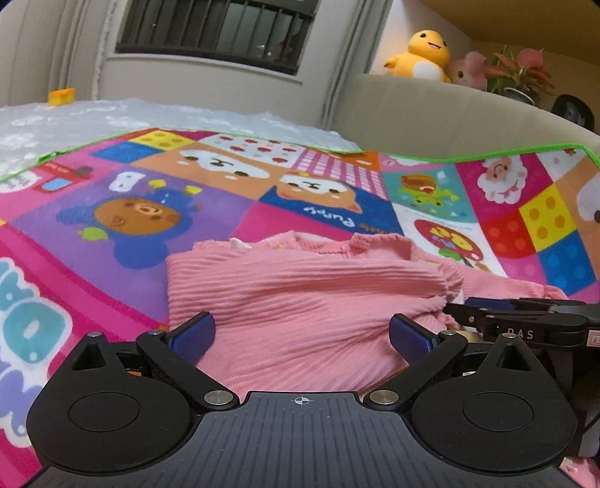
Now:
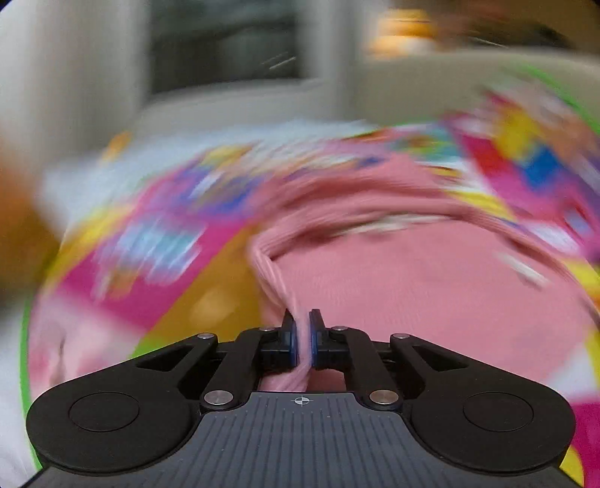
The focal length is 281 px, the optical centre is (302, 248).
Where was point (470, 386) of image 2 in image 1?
on the gripper
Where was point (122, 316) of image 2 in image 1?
out of view
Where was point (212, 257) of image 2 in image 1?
hidden
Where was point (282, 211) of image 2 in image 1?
hidden
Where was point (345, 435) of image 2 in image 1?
on the gripper
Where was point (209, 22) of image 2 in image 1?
out of view
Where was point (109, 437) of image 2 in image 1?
on the gripper
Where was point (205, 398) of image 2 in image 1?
on the gripper
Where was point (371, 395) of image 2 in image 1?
on the gripper
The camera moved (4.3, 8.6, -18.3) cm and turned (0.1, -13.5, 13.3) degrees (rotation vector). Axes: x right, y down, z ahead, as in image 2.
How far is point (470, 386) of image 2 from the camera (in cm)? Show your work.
In image 1: it moves with the camera, so can't triangulate
Depth ≈ 5.8 cm
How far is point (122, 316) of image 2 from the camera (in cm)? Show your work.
In image 1: out of view, so can't triangulate
Depth ≈ 20.1 cm
